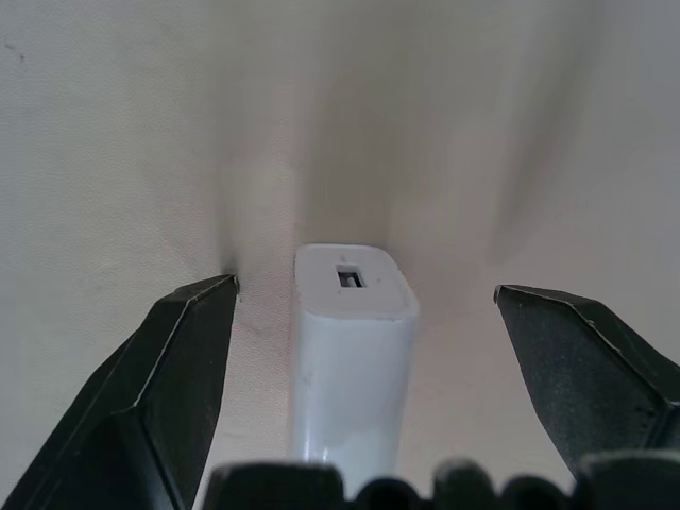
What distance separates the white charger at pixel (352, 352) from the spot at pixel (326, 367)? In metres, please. 0.006
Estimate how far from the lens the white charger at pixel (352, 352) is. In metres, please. 0.082
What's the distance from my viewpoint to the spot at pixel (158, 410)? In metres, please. 0.061
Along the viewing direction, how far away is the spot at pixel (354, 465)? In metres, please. 0.081
